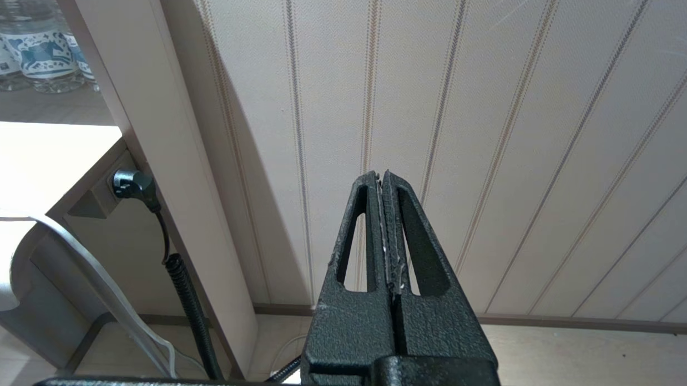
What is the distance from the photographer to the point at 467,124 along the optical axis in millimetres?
627

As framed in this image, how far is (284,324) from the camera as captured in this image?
39.71 inches

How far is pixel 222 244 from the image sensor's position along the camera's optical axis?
28.70 inches

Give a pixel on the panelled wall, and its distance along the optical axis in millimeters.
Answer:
(546,135), 635 millimeters

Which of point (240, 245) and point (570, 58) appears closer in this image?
point (570, 58)

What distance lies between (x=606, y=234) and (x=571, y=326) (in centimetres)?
36.3

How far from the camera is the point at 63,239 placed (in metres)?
0.33

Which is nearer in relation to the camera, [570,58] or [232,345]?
[570,58]

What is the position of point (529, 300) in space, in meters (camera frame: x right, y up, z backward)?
(0.504, -0.292, -0.946)

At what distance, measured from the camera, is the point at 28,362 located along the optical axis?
2.969 ft

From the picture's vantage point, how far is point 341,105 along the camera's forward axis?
61.5cm

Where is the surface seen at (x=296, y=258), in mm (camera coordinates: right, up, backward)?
(-116, -162, -883)

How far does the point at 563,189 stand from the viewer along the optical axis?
70.8 cm

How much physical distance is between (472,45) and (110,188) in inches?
20.91

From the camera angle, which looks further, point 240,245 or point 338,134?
point 240,245

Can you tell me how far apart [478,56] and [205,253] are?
0.56m

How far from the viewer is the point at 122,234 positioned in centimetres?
80.3

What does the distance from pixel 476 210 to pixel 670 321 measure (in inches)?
31.40
